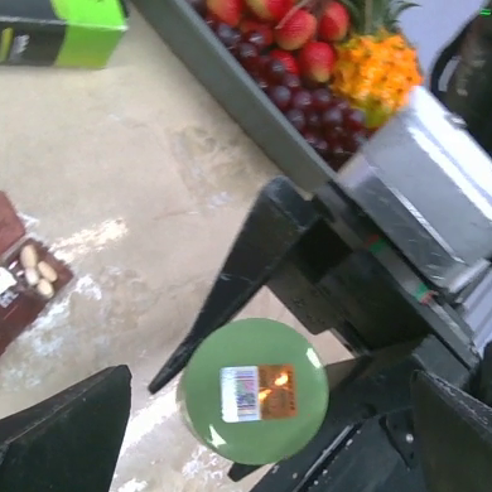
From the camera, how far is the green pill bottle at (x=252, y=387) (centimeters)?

16.8

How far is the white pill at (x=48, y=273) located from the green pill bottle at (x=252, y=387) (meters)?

0.225

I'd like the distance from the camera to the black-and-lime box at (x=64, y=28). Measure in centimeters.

33.5

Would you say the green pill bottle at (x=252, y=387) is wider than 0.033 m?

Yes

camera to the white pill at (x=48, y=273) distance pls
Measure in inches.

12.9

